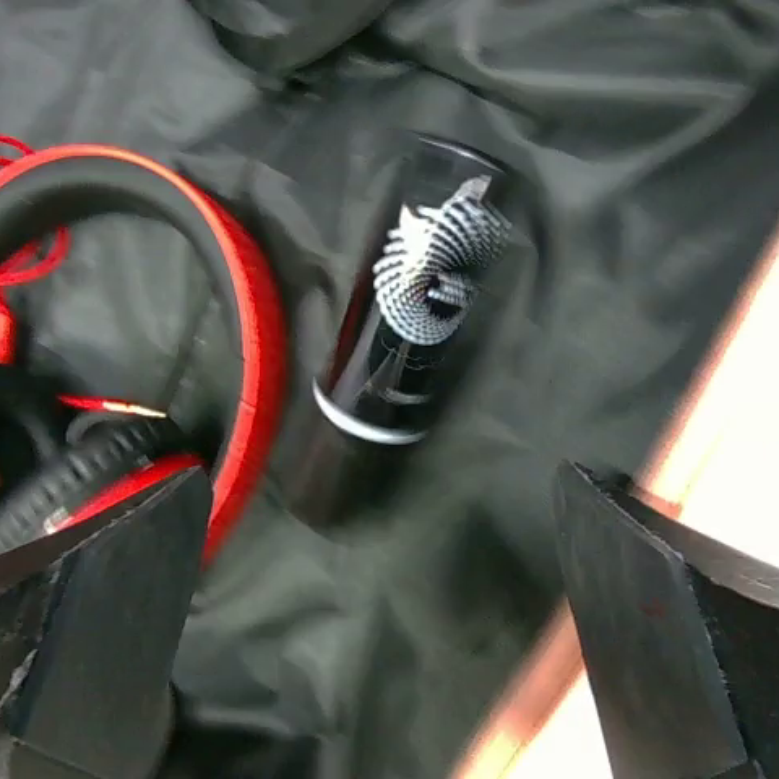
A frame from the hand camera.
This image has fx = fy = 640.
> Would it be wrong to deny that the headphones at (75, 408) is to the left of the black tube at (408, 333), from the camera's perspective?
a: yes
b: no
a
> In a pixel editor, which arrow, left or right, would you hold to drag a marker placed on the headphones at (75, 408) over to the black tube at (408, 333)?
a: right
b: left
a
